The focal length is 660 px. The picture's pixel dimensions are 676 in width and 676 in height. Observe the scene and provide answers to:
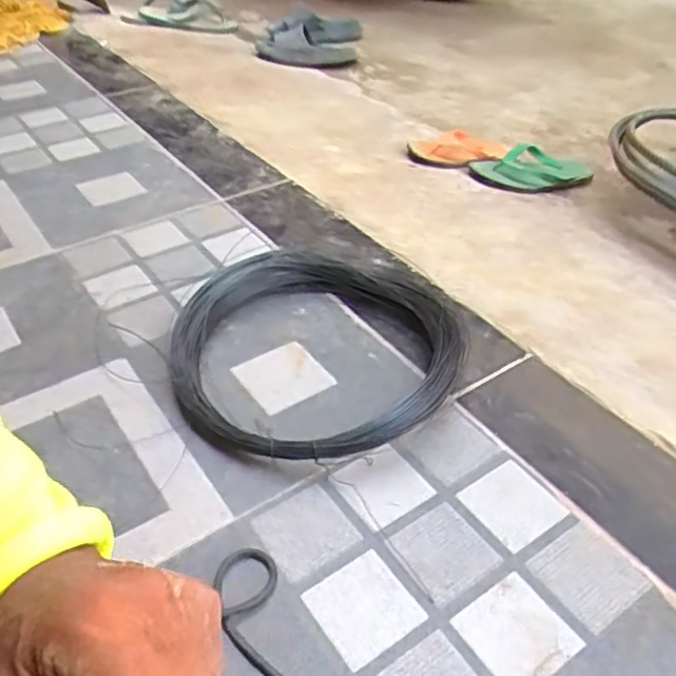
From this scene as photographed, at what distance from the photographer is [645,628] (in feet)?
1.58

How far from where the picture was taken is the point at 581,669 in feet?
1.51

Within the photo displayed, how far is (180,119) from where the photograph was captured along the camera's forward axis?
42.70 inches

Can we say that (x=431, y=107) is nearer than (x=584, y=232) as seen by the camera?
No

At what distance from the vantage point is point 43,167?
992mm

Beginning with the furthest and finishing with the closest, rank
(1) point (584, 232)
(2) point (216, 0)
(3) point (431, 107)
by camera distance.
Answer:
(2) point (216, 0), (3) point (431, 107), (1) point (584, 232)

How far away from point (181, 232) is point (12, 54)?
0.75m

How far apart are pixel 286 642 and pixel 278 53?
1.24 m

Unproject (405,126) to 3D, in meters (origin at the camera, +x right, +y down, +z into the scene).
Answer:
(0.128, -0.401, 1.239)

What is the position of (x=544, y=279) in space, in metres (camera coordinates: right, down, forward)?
(0.259, -0.073, 0.822)

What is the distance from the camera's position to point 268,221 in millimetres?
902

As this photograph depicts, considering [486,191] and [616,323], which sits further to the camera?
[486,191]

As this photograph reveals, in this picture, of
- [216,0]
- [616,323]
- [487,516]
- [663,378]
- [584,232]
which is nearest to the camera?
[487,516]

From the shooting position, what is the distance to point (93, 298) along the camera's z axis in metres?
0.76

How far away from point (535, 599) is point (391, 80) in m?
1.15

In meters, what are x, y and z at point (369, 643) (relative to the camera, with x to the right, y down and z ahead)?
(0.023, 0.223, 0.477)

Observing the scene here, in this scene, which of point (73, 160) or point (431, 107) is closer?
point (73, 160)

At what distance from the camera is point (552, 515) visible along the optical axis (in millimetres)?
548

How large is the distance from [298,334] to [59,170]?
51.8 centimetres

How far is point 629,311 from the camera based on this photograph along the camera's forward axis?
0.80 meters

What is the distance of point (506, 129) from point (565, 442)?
80.1 centimetres

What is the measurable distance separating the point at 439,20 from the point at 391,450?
1180 millimetres

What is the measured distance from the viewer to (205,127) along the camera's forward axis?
1.05m
